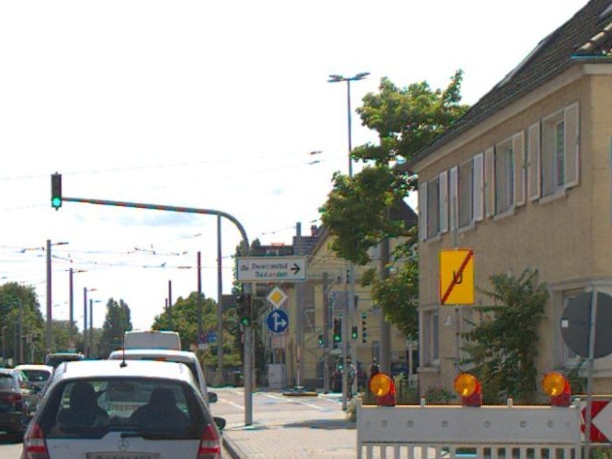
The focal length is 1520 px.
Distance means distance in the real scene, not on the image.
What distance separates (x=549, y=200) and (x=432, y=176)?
30.3ft

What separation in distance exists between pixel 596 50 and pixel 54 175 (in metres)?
17.1

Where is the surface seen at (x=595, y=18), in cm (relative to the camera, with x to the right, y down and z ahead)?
(573, -399, 3167)

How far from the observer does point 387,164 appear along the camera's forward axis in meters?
45.3

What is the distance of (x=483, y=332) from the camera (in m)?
28.2

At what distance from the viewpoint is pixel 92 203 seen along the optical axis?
38.6m

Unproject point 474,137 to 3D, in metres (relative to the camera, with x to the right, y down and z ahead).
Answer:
(3.45, -1.79, 32.32)

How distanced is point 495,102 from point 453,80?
7.21 metres

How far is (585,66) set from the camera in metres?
25.4

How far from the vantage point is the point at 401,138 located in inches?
1631

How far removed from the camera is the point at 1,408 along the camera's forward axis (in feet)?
96.3

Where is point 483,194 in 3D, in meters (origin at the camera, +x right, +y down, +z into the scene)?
(3.61, -0.68, 31.93)

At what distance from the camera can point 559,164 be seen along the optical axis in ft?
91.5

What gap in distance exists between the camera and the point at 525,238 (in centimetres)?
2916

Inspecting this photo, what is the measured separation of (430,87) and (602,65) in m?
17.9

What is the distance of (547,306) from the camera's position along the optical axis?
27.7 metres
